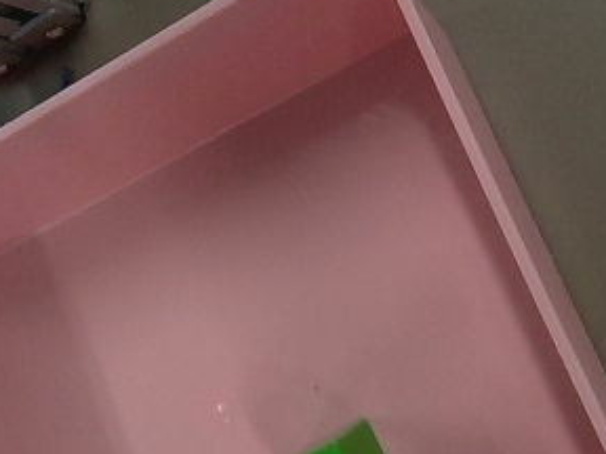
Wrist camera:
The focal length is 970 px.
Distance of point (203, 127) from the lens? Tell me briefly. 40.4 cm, roughly.
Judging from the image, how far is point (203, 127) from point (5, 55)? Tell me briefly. ~10.4 cm
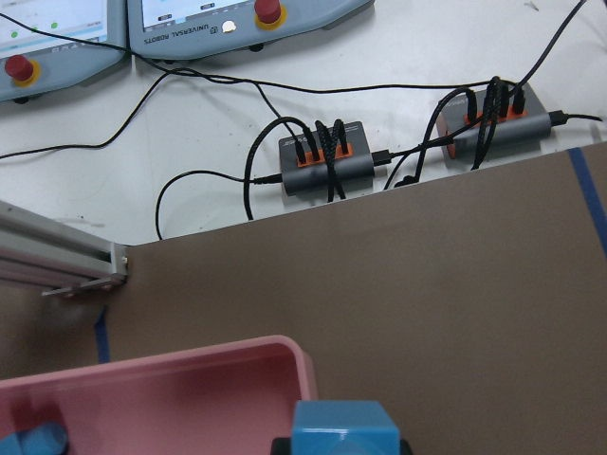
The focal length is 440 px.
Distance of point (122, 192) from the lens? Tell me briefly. 51.4 cm, roughly.
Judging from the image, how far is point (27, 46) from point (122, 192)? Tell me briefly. ~23.4 cm
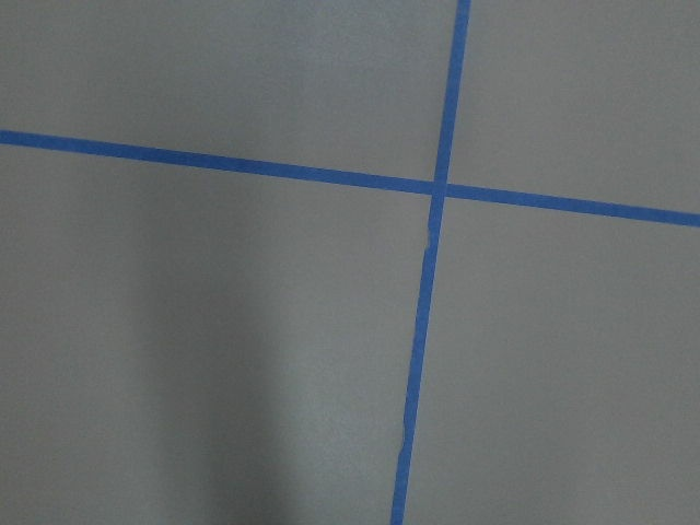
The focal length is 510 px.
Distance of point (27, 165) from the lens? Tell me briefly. 36.3 cm, roughly.
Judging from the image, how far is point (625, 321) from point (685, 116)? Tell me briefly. ~16.3 cm
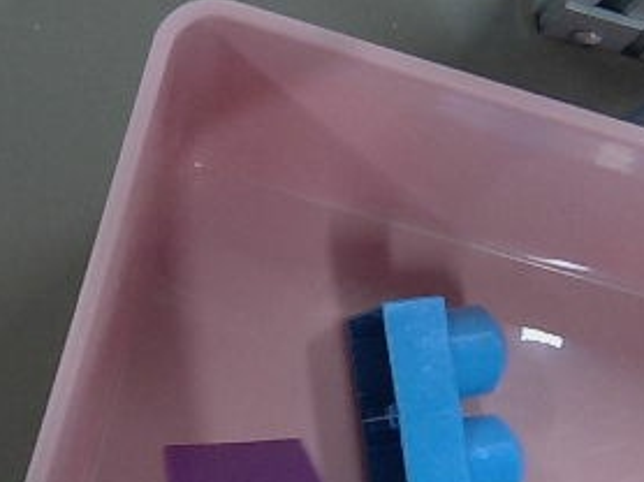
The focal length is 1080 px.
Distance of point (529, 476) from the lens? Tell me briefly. 33.4 cm, roughly.
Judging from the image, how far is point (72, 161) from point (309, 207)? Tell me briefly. ~7.4 cm
